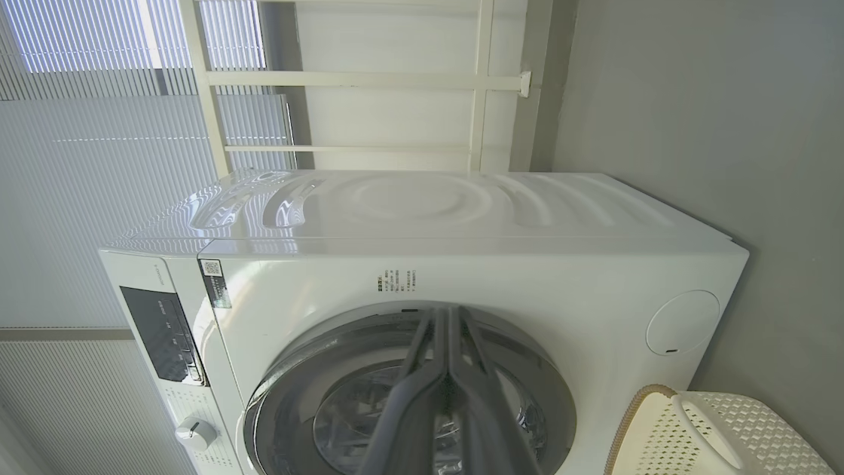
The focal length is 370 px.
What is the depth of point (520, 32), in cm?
113.6
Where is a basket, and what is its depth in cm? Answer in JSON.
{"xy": [709, 436], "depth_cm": 40.0}
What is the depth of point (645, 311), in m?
0.476
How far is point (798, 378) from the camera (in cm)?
40.8
